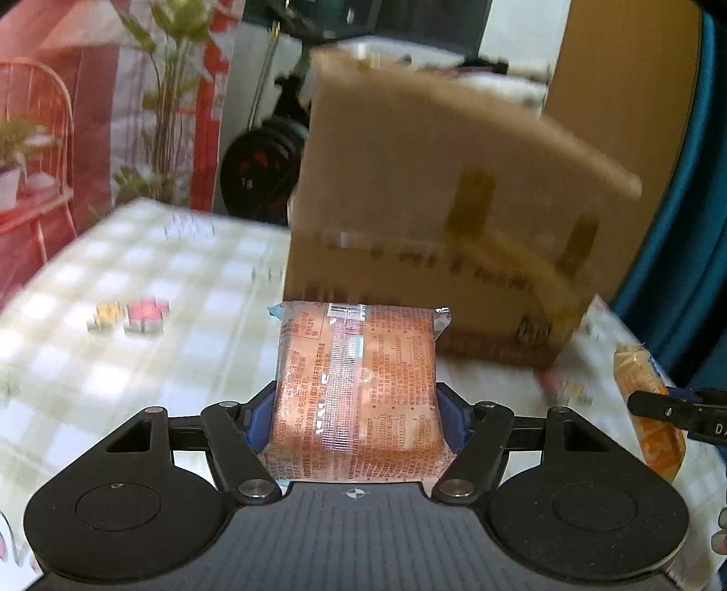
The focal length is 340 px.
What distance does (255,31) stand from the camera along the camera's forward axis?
115.2 centimetres

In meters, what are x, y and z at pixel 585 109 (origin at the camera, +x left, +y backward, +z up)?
(-0.469, -0.488, 0.403)

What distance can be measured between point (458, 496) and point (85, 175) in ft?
3.088

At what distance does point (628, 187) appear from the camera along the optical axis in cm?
21.0

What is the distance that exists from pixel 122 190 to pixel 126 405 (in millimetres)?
778

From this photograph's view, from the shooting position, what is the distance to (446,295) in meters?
0.272

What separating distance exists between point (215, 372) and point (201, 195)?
924mm

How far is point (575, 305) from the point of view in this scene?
0.278 metres

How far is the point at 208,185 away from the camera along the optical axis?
99.0cm

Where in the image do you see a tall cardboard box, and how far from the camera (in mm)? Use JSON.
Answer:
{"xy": [436, 218], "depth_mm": 232}

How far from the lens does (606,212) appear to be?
0.223 metres

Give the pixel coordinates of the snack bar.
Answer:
(641,378)

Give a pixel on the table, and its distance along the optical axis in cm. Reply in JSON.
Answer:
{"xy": [136, 364], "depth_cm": 23.3}

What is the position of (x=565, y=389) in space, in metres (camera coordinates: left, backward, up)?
(-0.254, -0.346, -0.104)

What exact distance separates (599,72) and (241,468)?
0.821 m

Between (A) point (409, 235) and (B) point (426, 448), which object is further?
(A) point (409, 235)

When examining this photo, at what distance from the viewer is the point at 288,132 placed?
110.4 cm

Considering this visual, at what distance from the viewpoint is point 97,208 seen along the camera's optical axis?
65.1cm

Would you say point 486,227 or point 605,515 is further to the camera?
point 486,227

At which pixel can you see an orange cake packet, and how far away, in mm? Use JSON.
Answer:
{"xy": [359, 387], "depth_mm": 126}

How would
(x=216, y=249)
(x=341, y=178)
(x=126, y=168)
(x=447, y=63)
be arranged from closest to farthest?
(x=341, y=178) < (x=216, y=249) < (x=126, y=168) < (x=447, y=63)
